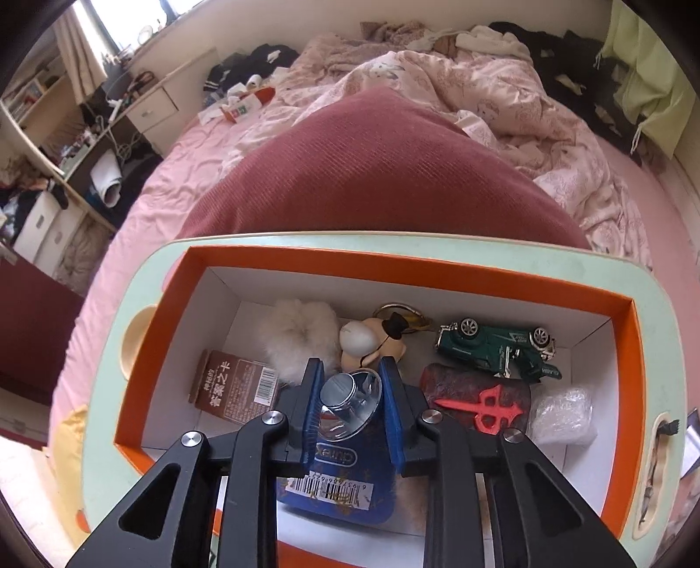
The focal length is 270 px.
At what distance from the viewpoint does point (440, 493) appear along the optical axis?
5.0 centimetres

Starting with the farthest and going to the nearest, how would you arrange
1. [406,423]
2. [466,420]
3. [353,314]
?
[353,314] → [466,420] → [406,423]

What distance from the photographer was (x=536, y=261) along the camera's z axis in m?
0.170

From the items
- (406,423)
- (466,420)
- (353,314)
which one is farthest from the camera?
(353,314)

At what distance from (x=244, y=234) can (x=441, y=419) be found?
22.3 cm

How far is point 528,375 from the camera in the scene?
0.381 feet

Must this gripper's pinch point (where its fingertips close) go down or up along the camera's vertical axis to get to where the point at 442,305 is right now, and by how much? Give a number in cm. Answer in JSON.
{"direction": "up", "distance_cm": 3.2}

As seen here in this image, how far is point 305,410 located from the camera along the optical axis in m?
0.088

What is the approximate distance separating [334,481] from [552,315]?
14.2cm

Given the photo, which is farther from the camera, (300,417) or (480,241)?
(480,241)

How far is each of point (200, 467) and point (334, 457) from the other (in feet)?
0.258

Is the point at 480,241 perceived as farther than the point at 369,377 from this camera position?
Yes

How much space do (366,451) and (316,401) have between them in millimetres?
47

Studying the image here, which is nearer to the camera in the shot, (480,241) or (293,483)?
(293,483)

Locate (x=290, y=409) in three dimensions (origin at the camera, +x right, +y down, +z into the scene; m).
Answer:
(-0.021, 0.040, 0.090)

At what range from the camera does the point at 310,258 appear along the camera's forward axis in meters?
0.138

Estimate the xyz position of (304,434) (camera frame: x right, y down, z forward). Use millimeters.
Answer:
(-14, 44, 78)

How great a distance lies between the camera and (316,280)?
0.151 meters

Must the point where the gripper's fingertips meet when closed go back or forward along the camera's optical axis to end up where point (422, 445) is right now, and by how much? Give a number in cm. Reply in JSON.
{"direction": "back", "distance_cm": 5.7}

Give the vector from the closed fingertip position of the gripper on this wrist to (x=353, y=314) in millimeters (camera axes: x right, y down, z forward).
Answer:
(2, -26, 39)

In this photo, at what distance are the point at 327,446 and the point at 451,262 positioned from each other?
0.107 metres

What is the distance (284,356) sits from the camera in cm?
14.9

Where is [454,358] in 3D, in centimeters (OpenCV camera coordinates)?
(5.8, 3.4, 13.7)

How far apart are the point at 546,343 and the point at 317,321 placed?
13.1cm

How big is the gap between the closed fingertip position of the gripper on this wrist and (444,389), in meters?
0.047

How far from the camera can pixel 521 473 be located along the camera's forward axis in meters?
0.050

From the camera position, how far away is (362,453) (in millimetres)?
118
